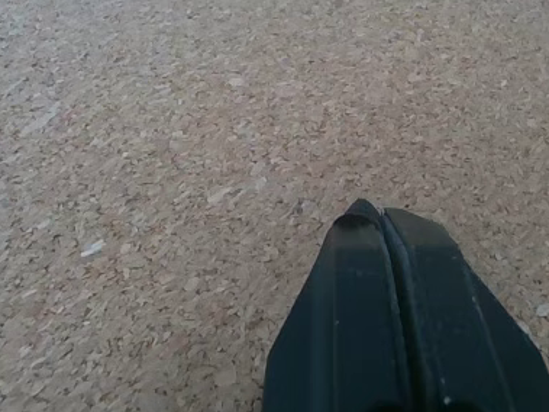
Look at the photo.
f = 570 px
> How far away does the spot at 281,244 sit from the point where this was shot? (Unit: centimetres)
11.2 centimetres.
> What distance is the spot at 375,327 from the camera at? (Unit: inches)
2.7 inches.
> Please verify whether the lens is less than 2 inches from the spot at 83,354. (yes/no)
No.
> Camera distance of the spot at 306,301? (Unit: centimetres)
8.1 centimetres.
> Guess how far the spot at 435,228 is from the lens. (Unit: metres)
0.091 metres.
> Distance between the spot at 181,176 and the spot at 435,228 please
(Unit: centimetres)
5.9 centimetres.
